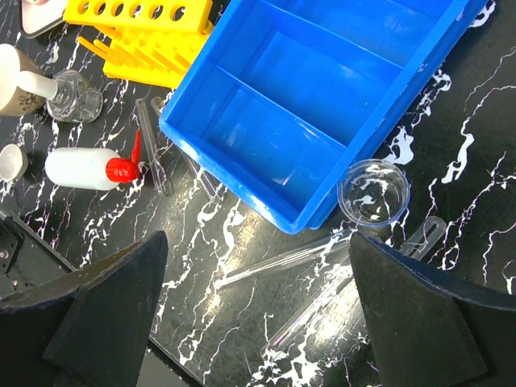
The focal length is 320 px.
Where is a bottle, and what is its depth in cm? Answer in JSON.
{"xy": [74, 101], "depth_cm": 45.6}
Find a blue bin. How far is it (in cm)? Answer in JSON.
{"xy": [298, 86], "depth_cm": 36.8}
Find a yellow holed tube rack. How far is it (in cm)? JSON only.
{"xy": [153, 15], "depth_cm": 36.3}
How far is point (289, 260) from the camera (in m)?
0.36
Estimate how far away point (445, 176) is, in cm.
30.5
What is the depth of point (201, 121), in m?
0.38
